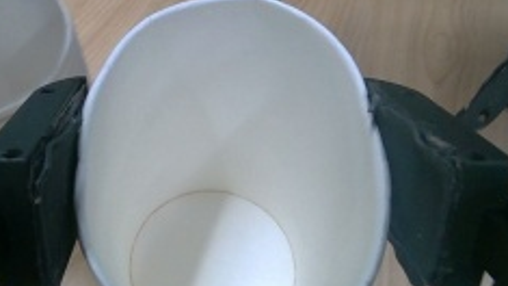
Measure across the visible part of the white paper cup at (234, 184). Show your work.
Physical size ≈ 6.0 cm
Endpoints: (78, 184), (388, 184)
Apparent size = 388 − 78 = 310 px
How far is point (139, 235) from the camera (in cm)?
13.9
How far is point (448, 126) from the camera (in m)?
0.08
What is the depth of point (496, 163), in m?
0.07
